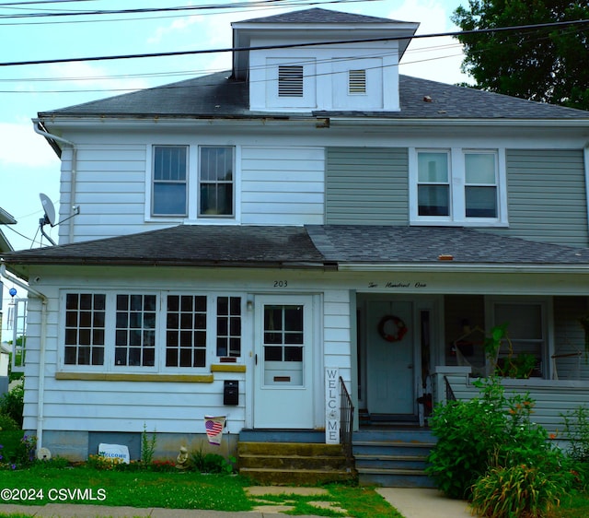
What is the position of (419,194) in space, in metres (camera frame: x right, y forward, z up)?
(2.35, 13.39, 1.22)

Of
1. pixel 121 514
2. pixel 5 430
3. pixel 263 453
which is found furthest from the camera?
pixel 5 430

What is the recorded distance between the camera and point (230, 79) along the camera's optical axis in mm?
16047

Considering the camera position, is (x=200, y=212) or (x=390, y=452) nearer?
(x=390, y=452)

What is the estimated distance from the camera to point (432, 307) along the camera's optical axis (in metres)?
13.2

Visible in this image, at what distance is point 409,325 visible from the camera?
43.2ft

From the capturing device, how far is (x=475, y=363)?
1305 cm

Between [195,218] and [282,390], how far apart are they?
3.80m

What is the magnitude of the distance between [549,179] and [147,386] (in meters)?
8.29

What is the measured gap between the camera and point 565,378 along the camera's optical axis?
42.9ft

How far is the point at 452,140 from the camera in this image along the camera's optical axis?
13430 mm

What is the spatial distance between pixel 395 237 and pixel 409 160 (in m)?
1.80

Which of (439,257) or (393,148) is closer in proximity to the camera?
(439,257)

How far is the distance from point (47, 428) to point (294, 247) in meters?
4.70

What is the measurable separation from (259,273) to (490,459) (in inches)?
176

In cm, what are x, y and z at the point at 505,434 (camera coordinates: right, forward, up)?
(262, 880, -217)

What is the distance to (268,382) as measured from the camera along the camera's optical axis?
36.6ft

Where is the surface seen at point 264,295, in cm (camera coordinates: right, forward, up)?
(-47, 1124, -58)

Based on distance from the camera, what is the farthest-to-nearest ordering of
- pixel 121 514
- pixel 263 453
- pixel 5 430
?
pixel 5 430
pixel 263 453
pixel 121 514

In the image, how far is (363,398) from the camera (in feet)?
42.1

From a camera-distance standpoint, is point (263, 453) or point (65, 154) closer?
point (263, 453)

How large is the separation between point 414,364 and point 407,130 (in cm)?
434

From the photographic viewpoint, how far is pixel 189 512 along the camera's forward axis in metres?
7.71
